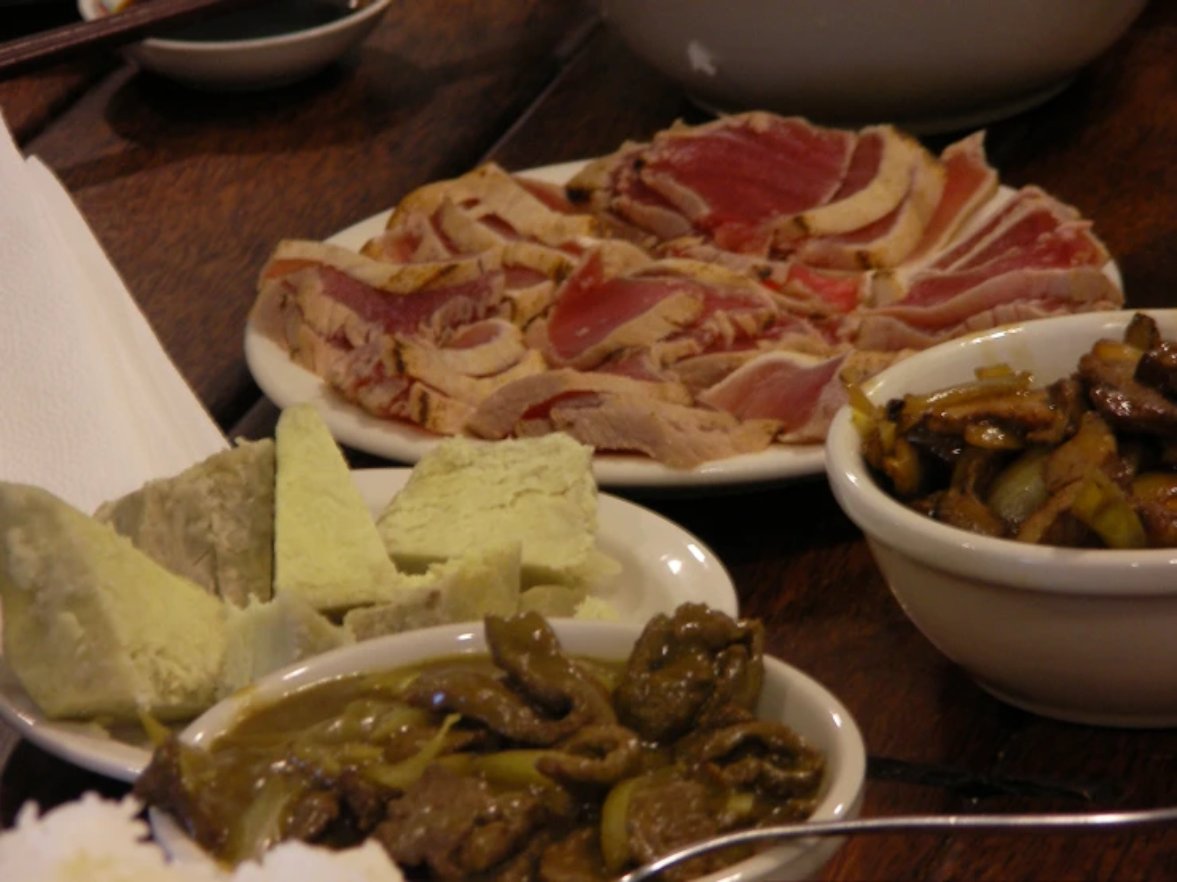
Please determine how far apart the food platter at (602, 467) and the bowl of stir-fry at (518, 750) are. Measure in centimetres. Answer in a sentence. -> The direct distance between the food platter at (602, 467) and the bowl of stir-fry at (518, 750) works out to 19.6 cm.
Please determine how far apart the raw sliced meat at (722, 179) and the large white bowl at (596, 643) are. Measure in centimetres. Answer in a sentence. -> The direct distance between the raw sliced meat at (722, 179) and the large white bowl at (596, 643) works out to 37.0 cm.
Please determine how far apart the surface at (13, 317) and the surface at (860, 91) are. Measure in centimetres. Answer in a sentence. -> The direct distance between the surface at (13, 317) and the surface at (860, 91) works out to 37.0 cm.
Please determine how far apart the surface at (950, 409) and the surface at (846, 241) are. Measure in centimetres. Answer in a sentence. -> The direct distance between the surface at (950, 409) and the surface at (846, 241) works out to 27.2 cm.
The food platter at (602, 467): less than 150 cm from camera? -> Yep.
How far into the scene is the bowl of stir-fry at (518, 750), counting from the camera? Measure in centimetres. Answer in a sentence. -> Relative to the camera, the bowl of stir-fry at (518, 750) sits at a depth of 53.7 cm.
